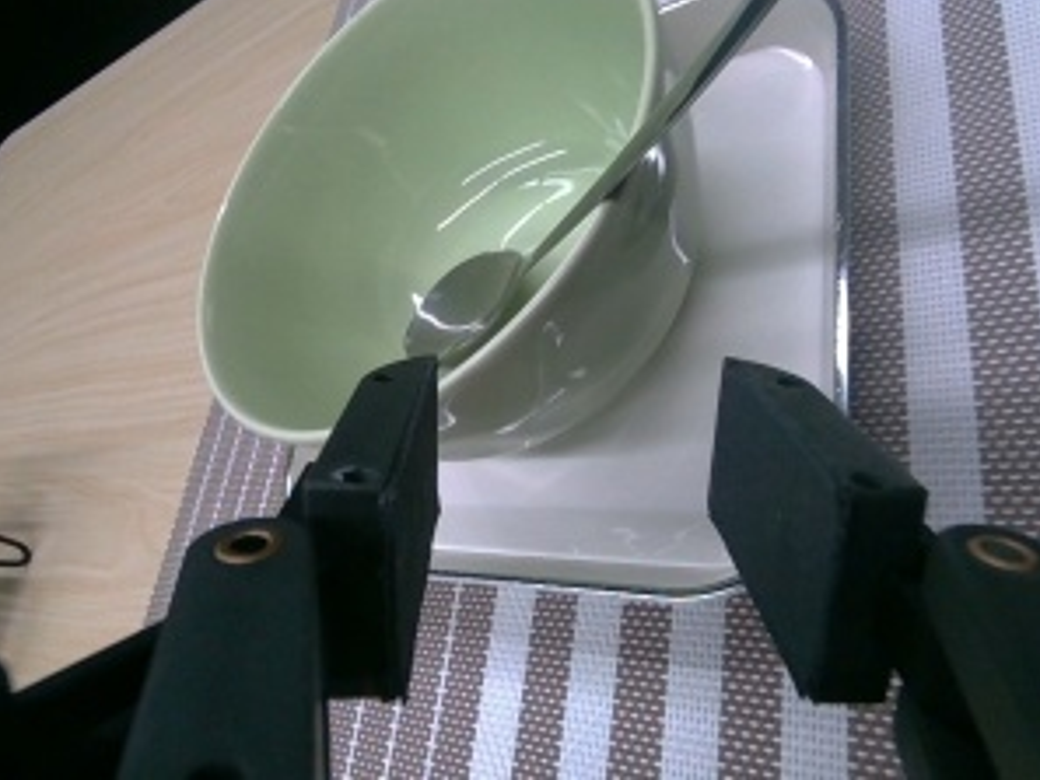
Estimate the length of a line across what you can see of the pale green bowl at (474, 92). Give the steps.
Actual size ≈ 6.6 cm
Edges: (312, 67), (493, 247)
Size in the image = √((493 − 312)² + (247 − 67)²) = 255 px
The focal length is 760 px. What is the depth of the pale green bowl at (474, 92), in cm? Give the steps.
Depth = focal length × actual size / size in the image = 760 × 6.6 / 255 = 19.7 cm
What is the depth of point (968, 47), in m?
0.168
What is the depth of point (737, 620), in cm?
14.8
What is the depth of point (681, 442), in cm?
16.8
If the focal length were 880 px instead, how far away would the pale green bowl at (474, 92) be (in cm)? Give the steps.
Depth = focal length × actual size / size in the image = 880 × 6.6 / 255 = 22.8 cm
